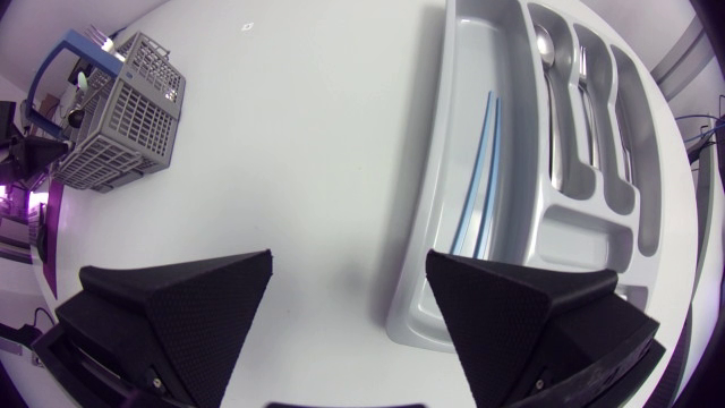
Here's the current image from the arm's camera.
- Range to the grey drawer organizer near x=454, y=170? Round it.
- approximately 20 cm
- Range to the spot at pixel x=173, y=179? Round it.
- approximately 26 cm
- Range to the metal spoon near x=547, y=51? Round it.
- approximately 20 cm
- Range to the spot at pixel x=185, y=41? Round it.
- approximately 33 cm
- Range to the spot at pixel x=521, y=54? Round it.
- approximately 19 cm
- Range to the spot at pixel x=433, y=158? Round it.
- approximately 16 cm
